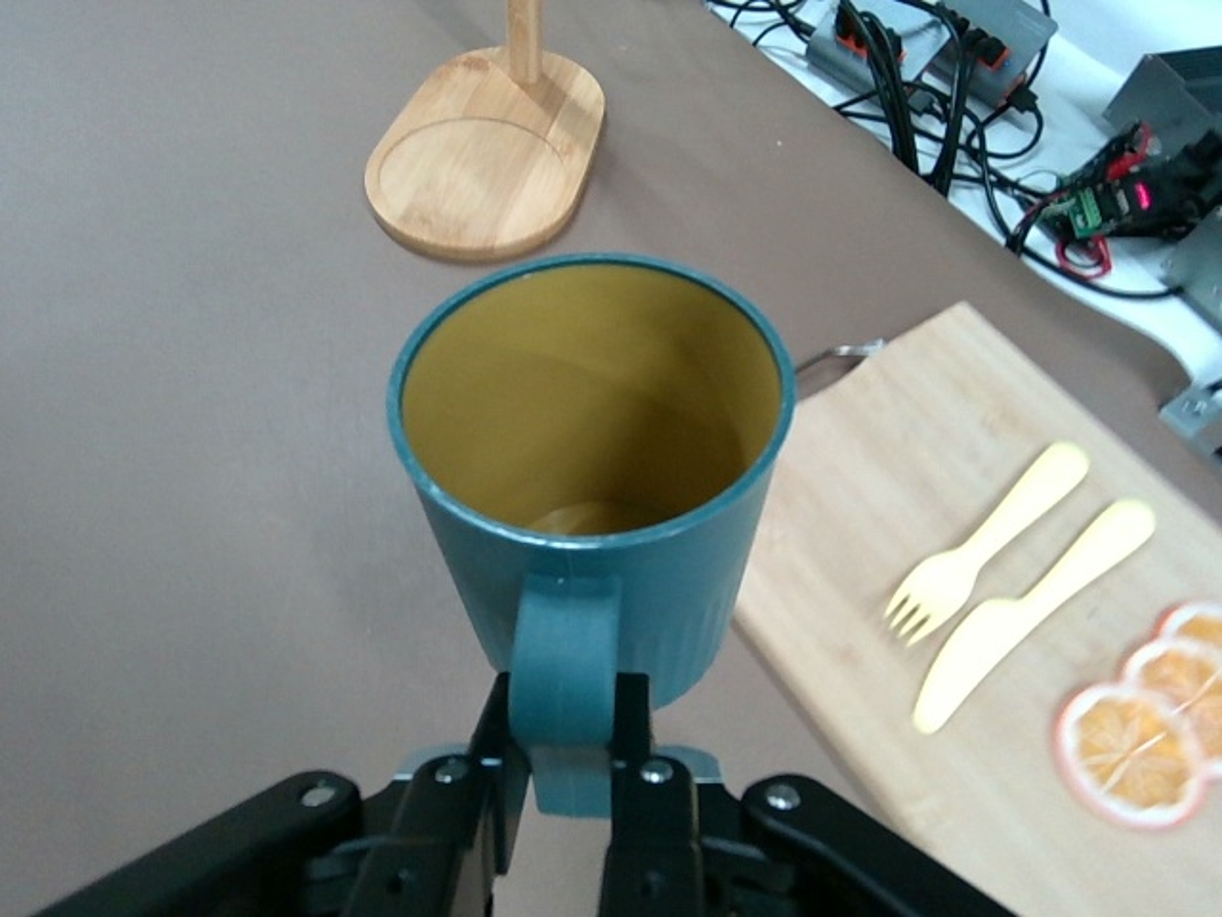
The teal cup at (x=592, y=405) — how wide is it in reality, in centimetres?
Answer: ~6.9 cm
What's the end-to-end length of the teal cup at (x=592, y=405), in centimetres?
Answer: ~11.0 cm
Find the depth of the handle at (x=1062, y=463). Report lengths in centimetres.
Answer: ~38.6 cm
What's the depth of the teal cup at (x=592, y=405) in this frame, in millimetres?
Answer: ~204 mm
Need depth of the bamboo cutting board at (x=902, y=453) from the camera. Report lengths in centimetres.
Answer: ~38.7 cm
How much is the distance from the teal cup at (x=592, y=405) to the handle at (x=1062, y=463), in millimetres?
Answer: ~302 mm
